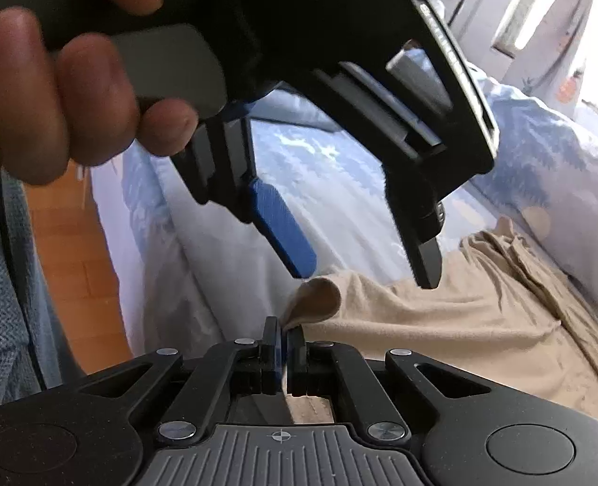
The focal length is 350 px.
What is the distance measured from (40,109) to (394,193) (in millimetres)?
116

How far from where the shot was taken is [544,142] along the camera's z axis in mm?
660

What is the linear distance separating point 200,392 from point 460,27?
71.07 inches

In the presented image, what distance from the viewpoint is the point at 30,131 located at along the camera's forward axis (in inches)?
2.30

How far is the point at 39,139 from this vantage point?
6.1 centimetres

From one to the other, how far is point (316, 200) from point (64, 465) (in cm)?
33.9

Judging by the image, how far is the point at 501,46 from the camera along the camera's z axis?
1212 mm

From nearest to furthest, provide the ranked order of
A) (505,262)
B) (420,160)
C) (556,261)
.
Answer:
(420,160) < (505,262) < (556,261)

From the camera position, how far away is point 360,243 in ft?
1.100

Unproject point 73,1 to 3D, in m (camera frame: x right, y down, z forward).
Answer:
(-0.054, -0.059, 0.058)

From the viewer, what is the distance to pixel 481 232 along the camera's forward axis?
1.607ft

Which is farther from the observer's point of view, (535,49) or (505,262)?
(535,49)

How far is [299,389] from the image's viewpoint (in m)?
0.094

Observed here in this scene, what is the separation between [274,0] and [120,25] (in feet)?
0.137

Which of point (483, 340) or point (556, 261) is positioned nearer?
point (483, 340)

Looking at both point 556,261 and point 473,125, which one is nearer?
point 473,125

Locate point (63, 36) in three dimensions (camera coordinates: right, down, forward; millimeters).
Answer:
(-56, -50, 60)

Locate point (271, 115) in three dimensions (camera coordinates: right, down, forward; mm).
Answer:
(-36, -170, 450)

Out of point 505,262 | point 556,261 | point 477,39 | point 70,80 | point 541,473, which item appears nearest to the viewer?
point 541,473

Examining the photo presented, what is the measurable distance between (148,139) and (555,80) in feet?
4.955

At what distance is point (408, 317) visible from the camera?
0.888 feet

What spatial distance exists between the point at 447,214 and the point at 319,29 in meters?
0.486

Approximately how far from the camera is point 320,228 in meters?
0.325
